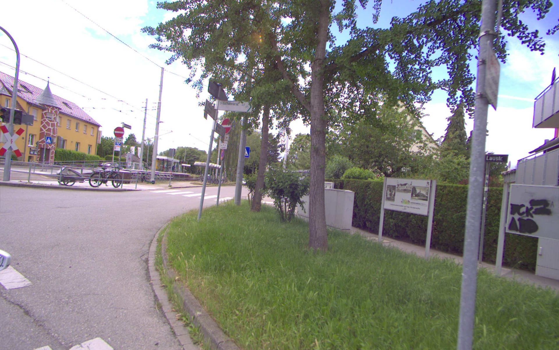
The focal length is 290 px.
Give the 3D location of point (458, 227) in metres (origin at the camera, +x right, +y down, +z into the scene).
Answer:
(5.06, 1.24, 8.19)

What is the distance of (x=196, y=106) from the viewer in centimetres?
1054

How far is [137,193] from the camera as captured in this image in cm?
1590

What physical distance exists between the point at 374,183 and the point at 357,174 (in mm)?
2824

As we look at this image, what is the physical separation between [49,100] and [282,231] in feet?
155

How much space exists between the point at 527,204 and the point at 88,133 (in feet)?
208

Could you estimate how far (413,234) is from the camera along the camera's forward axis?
947 centimetres

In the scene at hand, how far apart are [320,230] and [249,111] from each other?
3.29 metres

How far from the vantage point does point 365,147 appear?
2289 centimetres

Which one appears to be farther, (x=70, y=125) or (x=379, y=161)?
(x=70, y=125)

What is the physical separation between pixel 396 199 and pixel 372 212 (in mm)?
4061

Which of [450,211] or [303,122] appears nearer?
[303,122]

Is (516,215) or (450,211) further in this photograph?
(450,211)

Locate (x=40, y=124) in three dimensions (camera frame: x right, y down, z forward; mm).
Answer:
(-32600, -7635, 39023)

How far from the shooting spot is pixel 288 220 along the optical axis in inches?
329

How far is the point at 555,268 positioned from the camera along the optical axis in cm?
640

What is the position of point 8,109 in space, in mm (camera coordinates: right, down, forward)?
(-32672, -8480, 34454)

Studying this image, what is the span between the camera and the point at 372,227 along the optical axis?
35.8 ft

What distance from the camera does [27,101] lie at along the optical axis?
119ft

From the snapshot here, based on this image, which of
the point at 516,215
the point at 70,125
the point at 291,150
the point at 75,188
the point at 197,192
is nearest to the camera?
the point at 516,215

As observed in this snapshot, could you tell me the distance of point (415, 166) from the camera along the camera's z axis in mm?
18726

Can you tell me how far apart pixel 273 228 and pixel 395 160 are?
16763 millimetres

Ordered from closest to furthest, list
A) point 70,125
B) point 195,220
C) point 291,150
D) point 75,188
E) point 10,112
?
point 195,220
point 75,188
point 10,112
point 70,125
point 291,150
